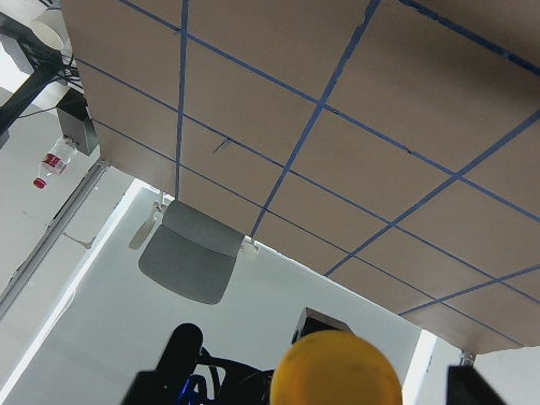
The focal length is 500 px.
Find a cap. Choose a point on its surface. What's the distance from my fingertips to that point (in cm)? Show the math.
Where the fingertips would meet: pixel (302, 384), depth ≈ 16.0 cm
Cap: pixel (337, 398), depth ≈ 19.5 cm
Forward = object depth − fingertip depth = 19.5 − 16.0 = 3.5 cm
Right of the fingertips ≈ 1.6 cm
Down from the fingertips ≈ 1.8 cm
Distance = √(forward² + right² + down²) = √(3.5² + 1.6² + 1.8²) = 4.2 cm
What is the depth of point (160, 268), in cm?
219.6
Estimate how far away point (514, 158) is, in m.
0.690
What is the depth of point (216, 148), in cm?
104.6
